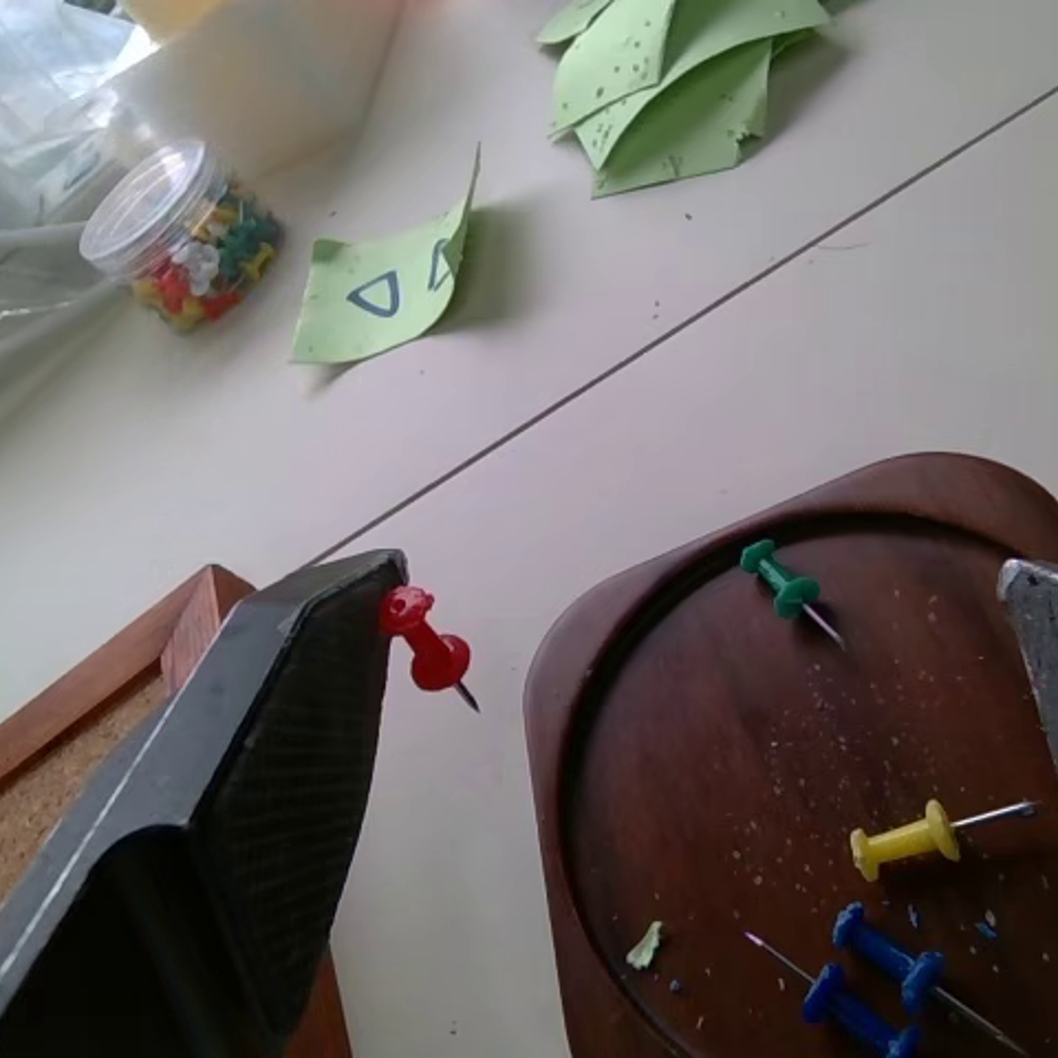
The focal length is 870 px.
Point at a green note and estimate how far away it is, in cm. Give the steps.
Pixel: (693, 131)
Endpoints: (608, 195), (768, 78)
Size in pixels = √((768 − 608)² + (195 − 78)²) = 198 px
Actual size ≈ 5.6 cm
Distance from the camera = focal length × actual size ÷ size in pixels = 870 × 5.6 ÷ 198 = 24.6 cm
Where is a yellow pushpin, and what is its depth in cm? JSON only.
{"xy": [929, 836], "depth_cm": 12.7}
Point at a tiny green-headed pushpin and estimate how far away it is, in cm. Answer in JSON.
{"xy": [796, 594], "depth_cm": 15.3}
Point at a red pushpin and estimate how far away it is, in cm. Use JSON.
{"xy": [408, 627], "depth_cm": 9.7}
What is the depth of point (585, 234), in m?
0.257
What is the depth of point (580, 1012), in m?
0.136
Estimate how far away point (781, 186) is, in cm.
22.9
